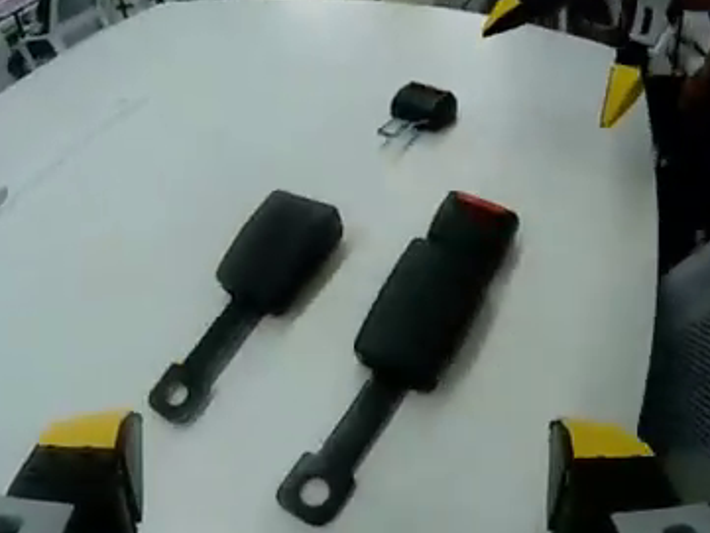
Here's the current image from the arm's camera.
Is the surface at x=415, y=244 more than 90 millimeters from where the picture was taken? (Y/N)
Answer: Y
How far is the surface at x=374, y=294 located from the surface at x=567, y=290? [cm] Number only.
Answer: 11.9
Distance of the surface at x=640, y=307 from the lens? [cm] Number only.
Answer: 21.9
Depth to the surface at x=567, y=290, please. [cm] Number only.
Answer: 23.2
